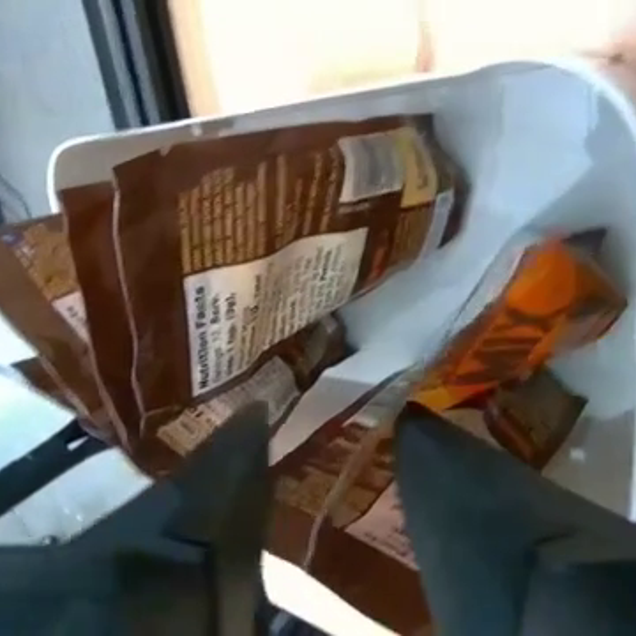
How far would my fingertips travel in a straight line to get to the sachets at <267, 265>? Answer in centimeters. Round it.
6 centimetres.
